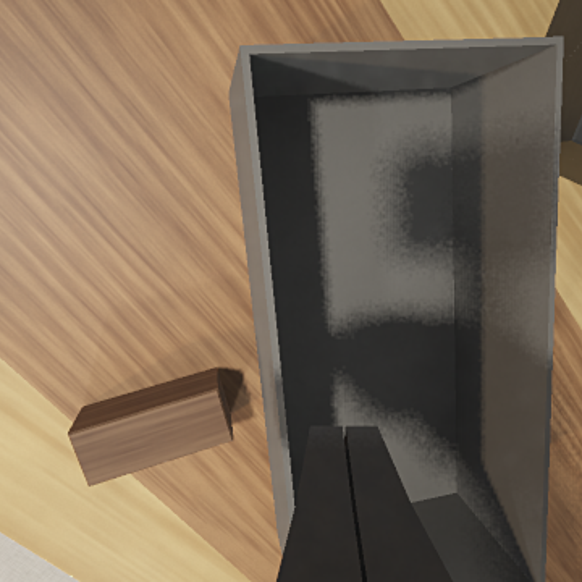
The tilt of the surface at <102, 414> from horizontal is 89°.
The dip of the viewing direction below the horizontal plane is 75°.
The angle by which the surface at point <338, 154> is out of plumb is 90°.
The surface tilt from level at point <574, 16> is 90°.
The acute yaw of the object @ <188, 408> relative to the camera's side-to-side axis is 14°.
